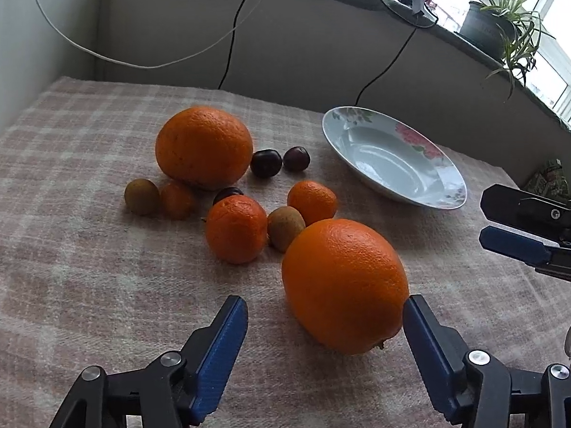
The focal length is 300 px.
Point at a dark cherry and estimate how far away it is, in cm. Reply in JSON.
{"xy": [296, 159], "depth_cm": 26.1}
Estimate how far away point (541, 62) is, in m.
1.292
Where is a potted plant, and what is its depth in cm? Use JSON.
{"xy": [485, 29], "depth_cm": 49.0}
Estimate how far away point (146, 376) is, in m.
0.063
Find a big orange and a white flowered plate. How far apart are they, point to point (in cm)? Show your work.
Big orange: at (344, 280), depth: about 13.1 cm
White flowered plate: at (389, 155), depth: about 35.2 cm
Gap across the image: about 13.1 cm
Depth gap = 35.2 - 13.1 = 22.1 cm
Distance = sqrt(gap across the image^2 + depth gap^2) = sqrt(13.1^2 + 22.1^2) = 25.7 cm
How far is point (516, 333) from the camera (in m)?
0.224
